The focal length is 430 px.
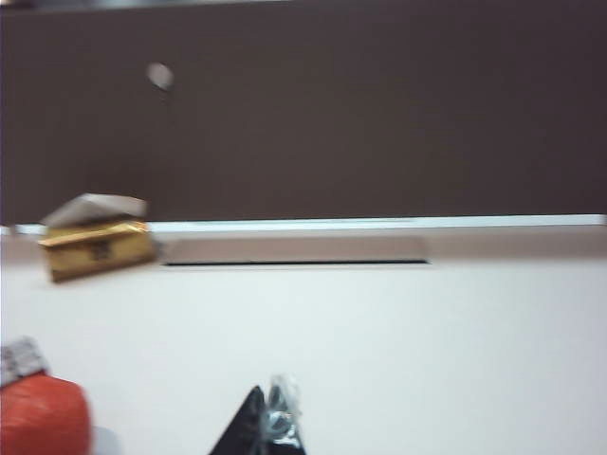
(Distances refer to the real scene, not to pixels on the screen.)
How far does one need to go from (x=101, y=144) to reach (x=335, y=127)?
1.199 ft

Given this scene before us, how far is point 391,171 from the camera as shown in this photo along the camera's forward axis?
26.18 inches

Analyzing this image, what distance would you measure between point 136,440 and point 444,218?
0.533 meters

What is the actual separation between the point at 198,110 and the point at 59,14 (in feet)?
0.750

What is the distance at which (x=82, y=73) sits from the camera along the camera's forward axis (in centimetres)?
63.9

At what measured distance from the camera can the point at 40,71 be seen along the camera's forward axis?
641 mm

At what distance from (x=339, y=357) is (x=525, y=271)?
29.3cm

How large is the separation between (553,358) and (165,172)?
1.893 ft

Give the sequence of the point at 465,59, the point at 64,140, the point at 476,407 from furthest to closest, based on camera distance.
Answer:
the point at 64,140 > the point at 465,59 > the point at 476,407

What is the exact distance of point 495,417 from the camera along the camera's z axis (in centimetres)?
32.7

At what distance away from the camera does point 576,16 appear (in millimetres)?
569

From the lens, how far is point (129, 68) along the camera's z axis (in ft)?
2.077

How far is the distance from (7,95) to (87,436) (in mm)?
592

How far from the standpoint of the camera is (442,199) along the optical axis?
67.8 centimetres

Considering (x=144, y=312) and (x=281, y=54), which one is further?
(x=281, y=54)

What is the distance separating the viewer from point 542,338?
0.416 metres

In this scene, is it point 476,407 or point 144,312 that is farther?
point 144,312

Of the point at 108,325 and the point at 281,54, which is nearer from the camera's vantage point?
the point at 108,325

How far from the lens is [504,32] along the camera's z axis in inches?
22.92

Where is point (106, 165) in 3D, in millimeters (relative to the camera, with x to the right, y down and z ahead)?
(-322, -97, 690)

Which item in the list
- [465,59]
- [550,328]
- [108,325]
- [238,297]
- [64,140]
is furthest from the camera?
[64,140]

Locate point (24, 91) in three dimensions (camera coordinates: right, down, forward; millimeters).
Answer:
(-430, -204, 653)

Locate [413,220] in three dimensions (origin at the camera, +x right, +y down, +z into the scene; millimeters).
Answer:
(168, -9, 695)
